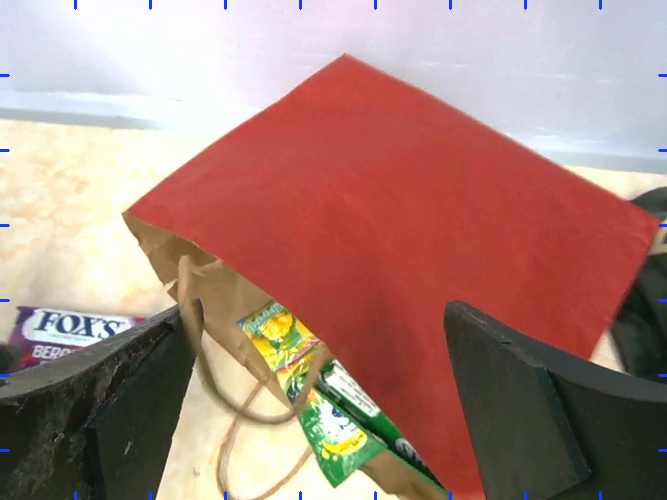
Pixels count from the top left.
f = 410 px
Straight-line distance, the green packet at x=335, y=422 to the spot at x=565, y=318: 19.1 cm.
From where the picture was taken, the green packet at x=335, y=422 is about 33.4 cm away.
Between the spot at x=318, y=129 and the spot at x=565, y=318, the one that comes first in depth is the spot at x=565, y=318.
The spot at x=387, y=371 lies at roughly 21.1 cm from the camera.
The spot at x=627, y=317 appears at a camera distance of 37.5 cm.
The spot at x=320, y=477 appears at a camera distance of 34.5 cm.
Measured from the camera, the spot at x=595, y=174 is 46.5 cm away.
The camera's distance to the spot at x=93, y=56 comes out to 47.5 cm.
